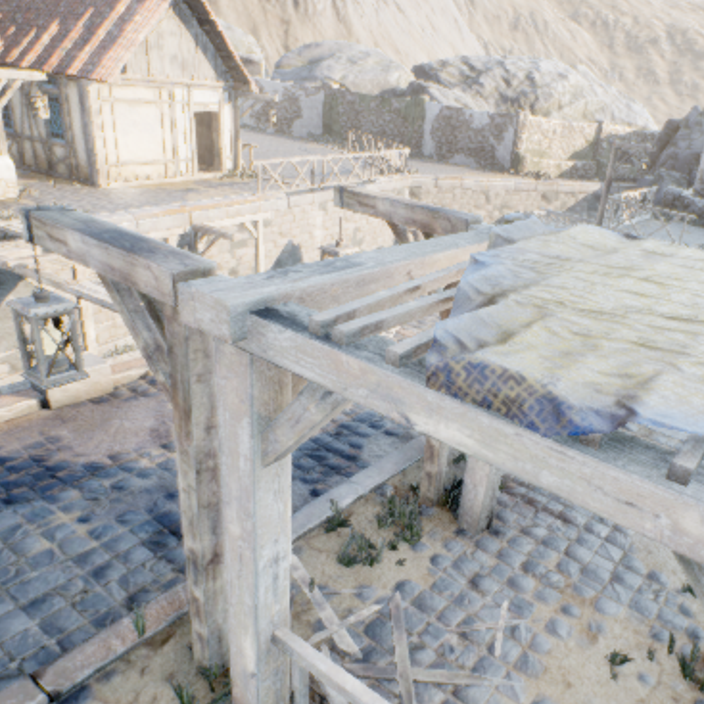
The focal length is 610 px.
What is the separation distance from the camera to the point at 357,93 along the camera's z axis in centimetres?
3809

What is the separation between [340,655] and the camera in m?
4.62

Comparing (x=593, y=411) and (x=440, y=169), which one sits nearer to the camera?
(x=593, y=411)

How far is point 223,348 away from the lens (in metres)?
3.03

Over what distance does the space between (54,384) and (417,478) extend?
379cm

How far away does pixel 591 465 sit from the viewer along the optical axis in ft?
6.03

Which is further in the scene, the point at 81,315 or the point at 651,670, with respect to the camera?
the point at 81,315

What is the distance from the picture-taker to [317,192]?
22.8 m

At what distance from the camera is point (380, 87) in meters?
40.6

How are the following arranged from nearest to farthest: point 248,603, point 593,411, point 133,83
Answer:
point 593,411
point 248,603
point 133,83

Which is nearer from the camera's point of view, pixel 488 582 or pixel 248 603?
pixel 248 603

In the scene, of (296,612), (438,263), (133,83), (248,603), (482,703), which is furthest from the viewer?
(133,83)

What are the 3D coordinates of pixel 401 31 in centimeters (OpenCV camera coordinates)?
(628, -3651, 7274)

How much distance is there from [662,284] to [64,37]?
21172 mm

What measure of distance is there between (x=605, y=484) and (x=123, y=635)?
418cm

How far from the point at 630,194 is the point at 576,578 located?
20971 mm

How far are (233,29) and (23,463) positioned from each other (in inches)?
1765

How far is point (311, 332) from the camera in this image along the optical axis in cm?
265

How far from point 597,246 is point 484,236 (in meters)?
0.79

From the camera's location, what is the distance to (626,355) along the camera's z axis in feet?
7.35

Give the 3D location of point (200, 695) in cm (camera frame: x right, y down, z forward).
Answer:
(-102, 239, 434)

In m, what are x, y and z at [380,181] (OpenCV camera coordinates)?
(1.40, -7.11, 26.45)

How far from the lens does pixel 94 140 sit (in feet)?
64.1
